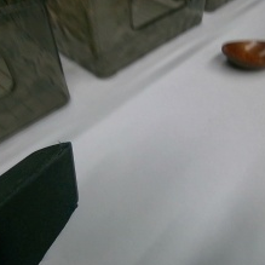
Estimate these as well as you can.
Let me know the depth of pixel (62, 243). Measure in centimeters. 14.5 cm
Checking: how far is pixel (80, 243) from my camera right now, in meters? 0.144 m
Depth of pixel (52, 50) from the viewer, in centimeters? 18.0 cm
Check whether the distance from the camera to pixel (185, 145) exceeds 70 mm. yes
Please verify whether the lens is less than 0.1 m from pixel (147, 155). no
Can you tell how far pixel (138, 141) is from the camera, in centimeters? 18.6 cm
